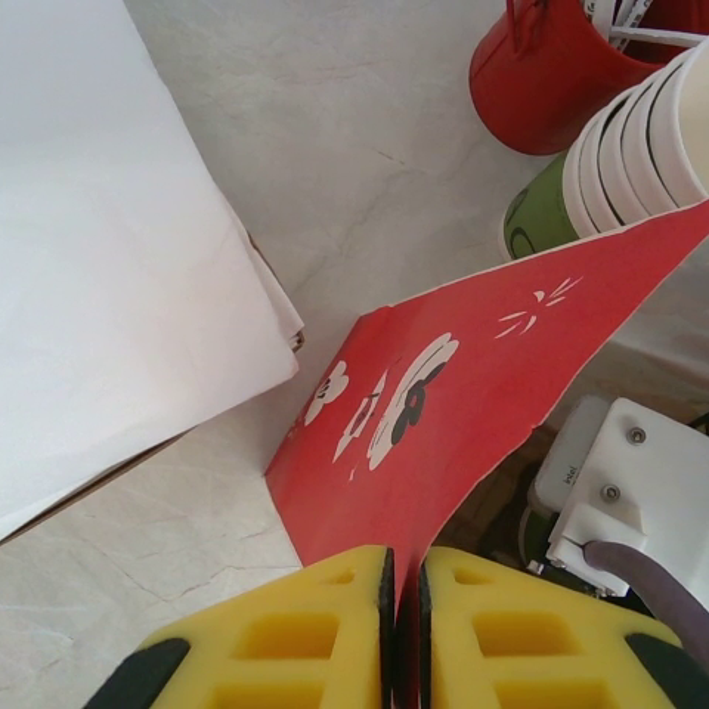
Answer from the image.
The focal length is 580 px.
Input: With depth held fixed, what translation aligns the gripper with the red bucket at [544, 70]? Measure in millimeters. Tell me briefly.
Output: You'd go 77 mm right and 75 mm up.
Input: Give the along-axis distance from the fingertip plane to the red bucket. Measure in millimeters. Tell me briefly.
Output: The red bucket is 274 mm ahead.
